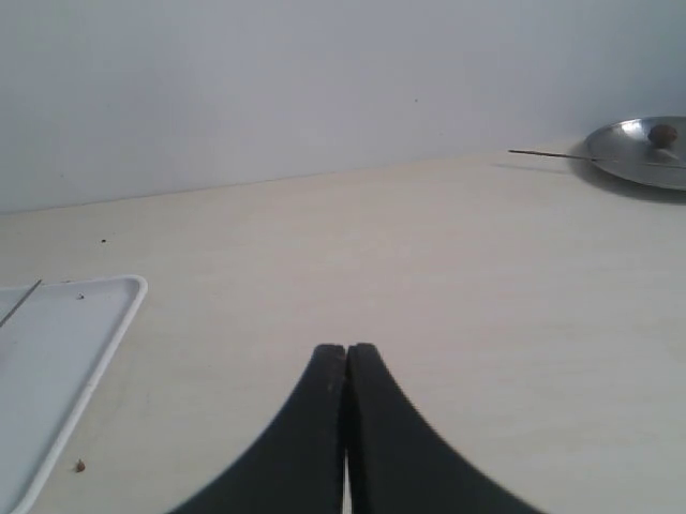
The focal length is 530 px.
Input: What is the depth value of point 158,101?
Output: 24.7 inches
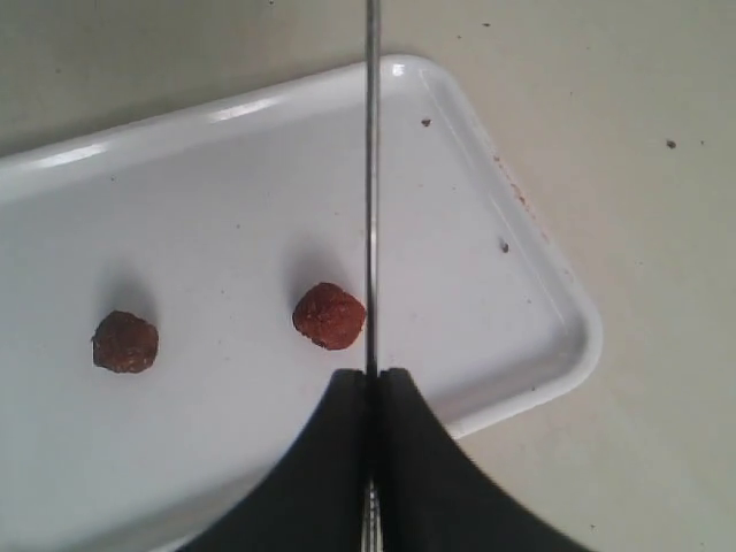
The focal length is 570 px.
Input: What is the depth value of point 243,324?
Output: 9.6 inches
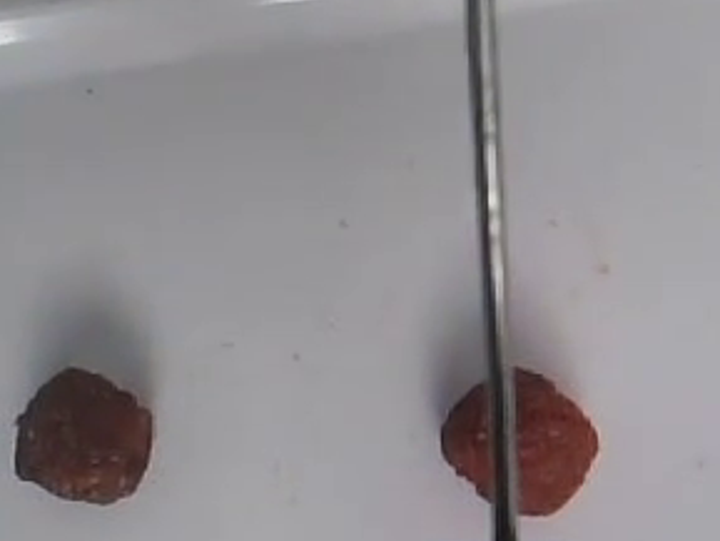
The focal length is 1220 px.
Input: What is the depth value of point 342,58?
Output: 11.4 inches
